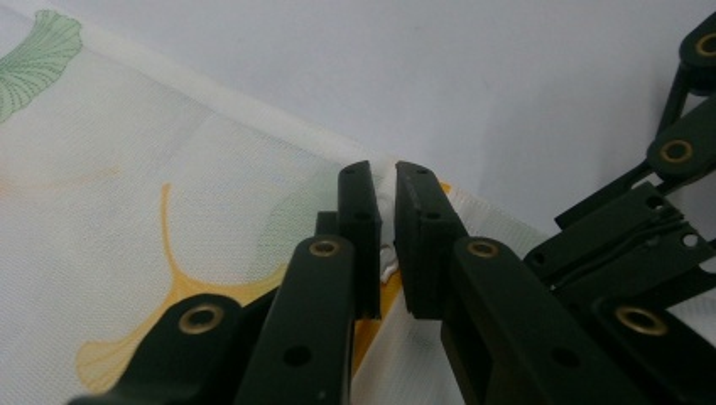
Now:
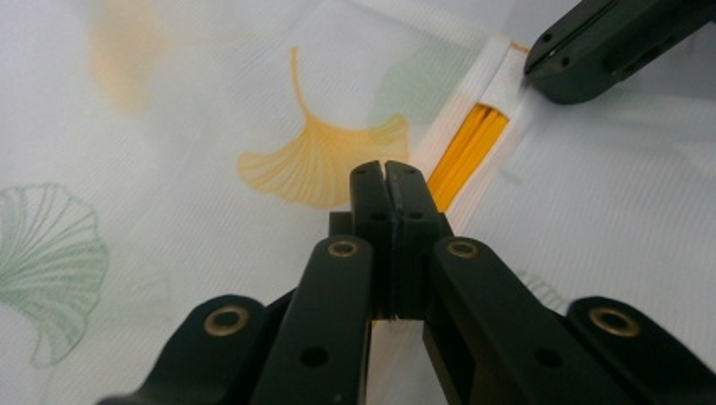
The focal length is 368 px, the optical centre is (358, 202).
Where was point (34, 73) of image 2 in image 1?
out of view
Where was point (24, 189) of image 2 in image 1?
out of view
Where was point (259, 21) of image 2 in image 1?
[127, 152]
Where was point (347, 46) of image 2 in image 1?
[228, 179]
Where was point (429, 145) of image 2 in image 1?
hidden
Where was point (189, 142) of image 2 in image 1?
[23, 322]
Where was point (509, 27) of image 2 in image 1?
[411, 143]
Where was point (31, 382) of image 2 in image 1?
out of view
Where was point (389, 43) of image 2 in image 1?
[277, 172]
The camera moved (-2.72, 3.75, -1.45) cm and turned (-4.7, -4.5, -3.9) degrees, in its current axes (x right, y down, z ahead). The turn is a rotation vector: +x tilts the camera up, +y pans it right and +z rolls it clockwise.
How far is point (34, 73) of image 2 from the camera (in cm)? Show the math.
In image 1: out of view, so can't triangulate
Depth ≈ 13.0 cm
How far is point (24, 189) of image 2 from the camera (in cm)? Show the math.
In image 1: out of view, so can't triangulate
Depth ≈ 11.5 cm
